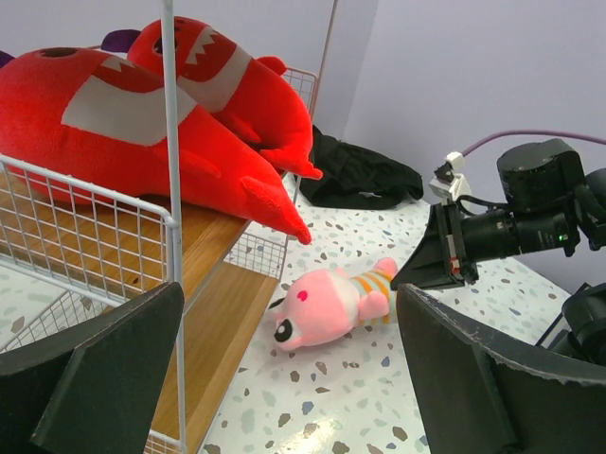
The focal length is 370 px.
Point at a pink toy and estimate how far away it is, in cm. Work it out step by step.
Position in the image: (327, 303)
Opposite edges: (329, 270), (342, 334)
Size in the image = sqrt((342 - 329)^2 + (334 - 270)^2) = 65 px
Actual size ≈ 7.9 cm
Depth = focal length * actual size / size in the image = 370 * 7.9 / 65 = 45.0 cm
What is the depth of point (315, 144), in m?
0.957
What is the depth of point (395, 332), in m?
0.558
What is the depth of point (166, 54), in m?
0.130
